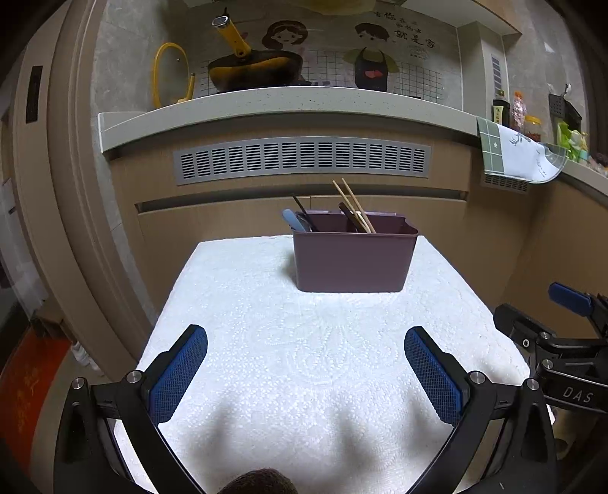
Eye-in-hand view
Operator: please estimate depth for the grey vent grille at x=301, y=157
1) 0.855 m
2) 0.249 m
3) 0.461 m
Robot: 3
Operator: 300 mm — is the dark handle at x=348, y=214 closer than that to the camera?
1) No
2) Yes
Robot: 1
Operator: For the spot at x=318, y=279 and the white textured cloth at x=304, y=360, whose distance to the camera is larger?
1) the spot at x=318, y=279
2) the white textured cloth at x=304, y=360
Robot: 1
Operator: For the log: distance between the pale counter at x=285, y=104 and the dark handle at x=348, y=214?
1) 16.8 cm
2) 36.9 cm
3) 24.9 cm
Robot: 3
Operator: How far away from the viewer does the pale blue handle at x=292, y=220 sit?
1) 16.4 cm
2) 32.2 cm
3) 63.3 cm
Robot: 2
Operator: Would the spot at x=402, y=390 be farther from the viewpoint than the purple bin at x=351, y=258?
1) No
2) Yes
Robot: 1
